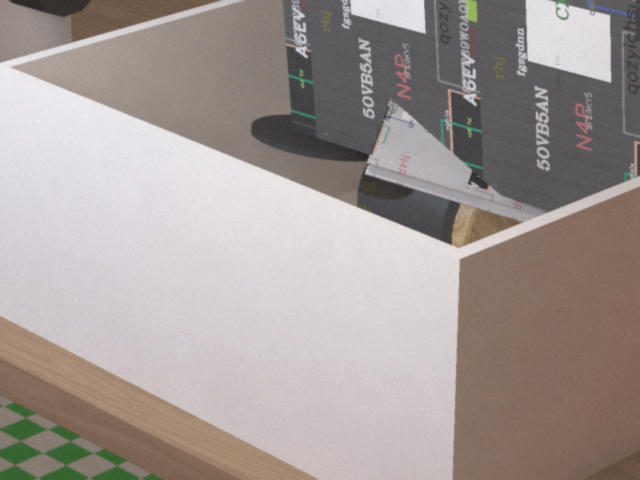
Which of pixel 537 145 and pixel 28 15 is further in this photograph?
pixel 28 15

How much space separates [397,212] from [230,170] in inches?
10.59

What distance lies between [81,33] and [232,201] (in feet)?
2.483

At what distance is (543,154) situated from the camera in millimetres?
1499

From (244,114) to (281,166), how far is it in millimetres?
59

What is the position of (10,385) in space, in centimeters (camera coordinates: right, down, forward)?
(-19.3, 9.1, 155.8)

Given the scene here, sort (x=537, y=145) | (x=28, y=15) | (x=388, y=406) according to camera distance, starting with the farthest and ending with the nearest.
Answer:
(x=28, y=15) > (x=537, y=145) > (x=388, y=406)

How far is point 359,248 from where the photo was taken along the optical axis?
133.4cm

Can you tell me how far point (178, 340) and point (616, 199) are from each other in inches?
11.16

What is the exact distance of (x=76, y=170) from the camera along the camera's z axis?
150.4cm

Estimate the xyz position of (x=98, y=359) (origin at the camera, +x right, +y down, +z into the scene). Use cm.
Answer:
(-13.7, 7.4, 154.2)

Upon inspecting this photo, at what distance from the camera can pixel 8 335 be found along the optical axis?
158.3 cm

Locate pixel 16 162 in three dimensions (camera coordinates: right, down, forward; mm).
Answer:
(-188, -48, 1548)

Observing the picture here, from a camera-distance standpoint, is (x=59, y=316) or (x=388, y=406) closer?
(x=388, y=406)

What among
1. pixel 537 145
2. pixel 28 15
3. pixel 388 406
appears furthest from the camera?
pixel 28 15

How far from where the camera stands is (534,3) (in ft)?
4.787

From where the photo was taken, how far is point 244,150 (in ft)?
5.610

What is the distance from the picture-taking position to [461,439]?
132.5cm

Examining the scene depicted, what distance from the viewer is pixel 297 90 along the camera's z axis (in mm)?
1627

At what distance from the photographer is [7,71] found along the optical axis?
1534 mm

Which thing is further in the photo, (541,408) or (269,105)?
(269,105)

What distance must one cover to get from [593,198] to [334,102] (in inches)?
11.66

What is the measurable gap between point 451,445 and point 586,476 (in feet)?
0.420
